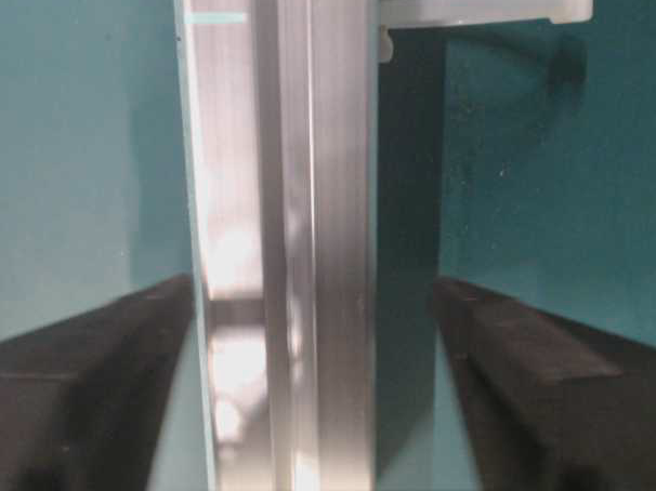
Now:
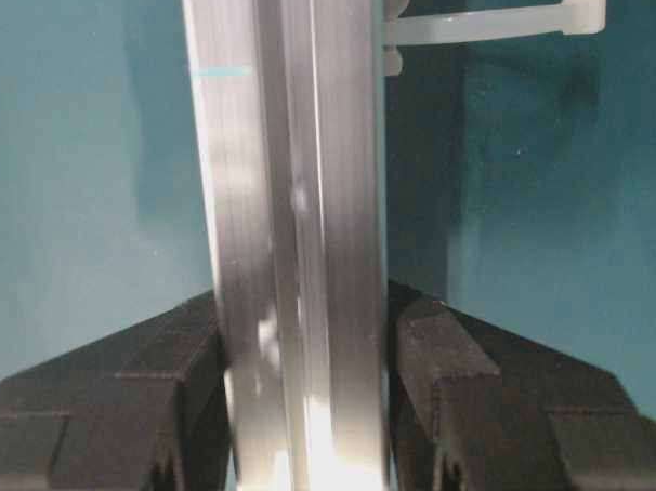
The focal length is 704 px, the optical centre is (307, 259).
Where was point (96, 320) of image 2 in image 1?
[55, 298]
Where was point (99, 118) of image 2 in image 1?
[75, 79]
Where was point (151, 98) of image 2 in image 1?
[131, 63]
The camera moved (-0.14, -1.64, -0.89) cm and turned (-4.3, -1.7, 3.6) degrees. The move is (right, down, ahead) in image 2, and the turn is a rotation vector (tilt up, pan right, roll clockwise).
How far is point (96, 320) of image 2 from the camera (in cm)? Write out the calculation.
Same point in image 1: (55, 298)
Lens distortion: small
Corrected for the turn = (55, 298) rotated by (4.3, 1.7, -3.6) degrees = (80, 260)
Parallax in y = 260 - 320 = -60 px
Pixels from centre = 260 - 259 = 1 px
Depth = (focal length · move down - pixels from centre · move ahead) / parallax = (704 · (-1.64) - 1 · (-0.89)) / (-60) = (-1154.56 - (-0.89)) / (-60) = -1153.67 / (-60) = 19.2 cm
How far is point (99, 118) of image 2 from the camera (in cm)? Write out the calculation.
Same point in image 1: (75, 79)
Lens distortion: small
Corrected for the turn = (75, 79) rotated by (4.3, 1.7, -3.6) degrees = (81, 38)
Parallax in y = 38 - 118 = -80 px
Pixels from centre = 38 - 259 = -221 px
Depth = (focal length · move down - pixels from centre · move ahead) / parallax = (704 · (-1.64) - (-221) · (-0.89)) / (-80) = (-1154.56 - 196.69) / (-80) = -1351.25 / (-80) = 16.9 cm
